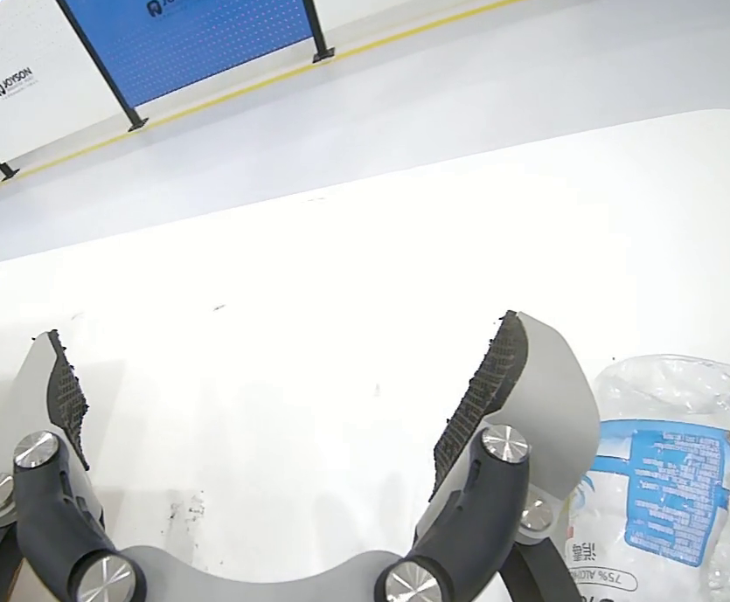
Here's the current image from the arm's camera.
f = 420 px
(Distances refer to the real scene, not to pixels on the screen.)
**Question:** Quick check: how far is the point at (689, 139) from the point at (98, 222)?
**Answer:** It comes to 229.8 centimeters.

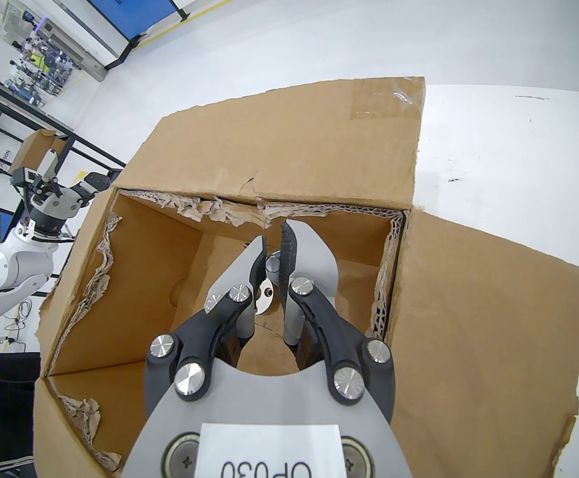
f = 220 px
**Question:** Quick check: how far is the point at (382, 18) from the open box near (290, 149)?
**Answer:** It comes to 176.7 centimeters.

